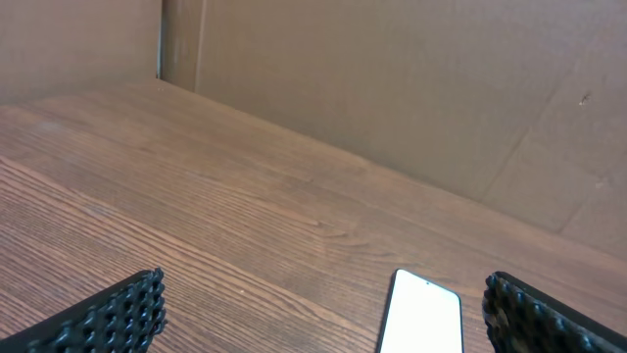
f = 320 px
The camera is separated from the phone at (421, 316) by 12.1 inches.
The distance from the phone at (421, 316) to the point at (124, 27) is 28.1 inches.
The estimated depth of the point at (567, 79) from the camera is 19.0 inches.
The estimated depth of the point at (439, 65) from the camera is 21.0 inches.
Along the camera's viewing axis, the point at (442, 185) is 24.0 inches out.
